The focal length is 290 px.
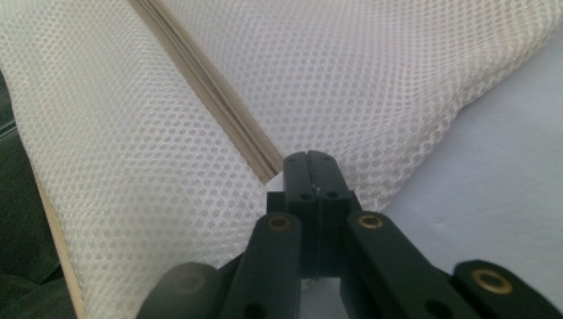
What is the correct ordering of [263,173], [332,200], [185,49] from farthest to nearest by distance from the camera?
[185,49] > [263,173] > [332,200]

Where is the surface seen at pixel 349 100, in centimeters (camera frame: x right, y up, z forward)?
(2.7, 2.3, 11.5)

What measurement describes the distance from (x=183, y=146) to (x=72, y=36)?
0.363 feet

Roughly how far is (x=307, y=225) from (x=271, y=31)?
0.403ft

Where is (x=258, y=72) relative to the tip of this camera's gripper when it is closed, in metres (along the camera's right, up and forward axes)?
(-0.019, 0.046, 0.019)

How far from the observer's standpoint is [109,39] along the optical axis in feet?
0.51

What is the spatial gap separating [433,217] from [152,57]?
0.475 feet

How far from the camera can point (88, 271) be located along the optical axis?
0.09 m

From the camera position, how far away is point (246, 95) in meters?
0.13

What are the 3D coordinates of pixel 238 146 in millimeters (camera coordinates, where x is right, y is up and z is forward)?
(-16, 4, 106)

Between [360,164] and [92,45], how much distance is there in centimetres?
15.2

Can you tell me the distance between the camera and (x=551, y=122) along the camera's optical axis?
0.12m

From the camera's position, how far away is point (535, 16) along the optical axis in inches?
4.87

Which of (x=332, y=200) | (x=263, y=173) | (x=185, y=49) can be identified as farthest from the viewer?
(x=185, y=49)

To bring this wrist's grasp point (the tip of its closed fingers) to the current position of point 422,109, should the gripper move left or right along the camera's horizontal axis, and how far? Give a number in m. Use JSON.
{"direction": "right", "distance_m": 0.041}

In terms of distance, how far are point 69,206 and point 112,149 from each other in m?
0.02

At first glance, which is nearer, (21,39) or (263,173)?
(263,173)

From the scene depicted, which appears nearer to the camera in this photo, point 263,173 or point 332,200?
point 332,200

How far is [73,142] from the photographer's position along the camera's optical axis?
109mm

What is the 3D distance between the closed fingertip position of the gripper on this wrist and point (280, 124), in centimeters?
2.2

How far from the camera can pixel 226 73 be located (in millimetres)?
137

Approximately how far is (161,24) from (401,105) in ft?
0.46

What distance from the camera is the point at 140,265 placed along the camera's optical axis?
8.6 cm

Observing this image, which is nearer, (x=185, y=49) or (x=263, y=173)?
(x=263, y=173)

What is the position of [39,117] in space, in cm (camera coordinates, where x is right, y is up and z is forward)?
(-10.3, 1.8, 12.2)

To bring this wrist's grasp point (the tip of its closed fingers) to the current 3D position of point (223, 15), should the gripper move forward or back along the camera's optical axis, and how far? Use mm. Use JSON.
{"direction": "forward", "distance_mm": 57}

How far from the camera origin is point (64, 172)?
0.10 meters
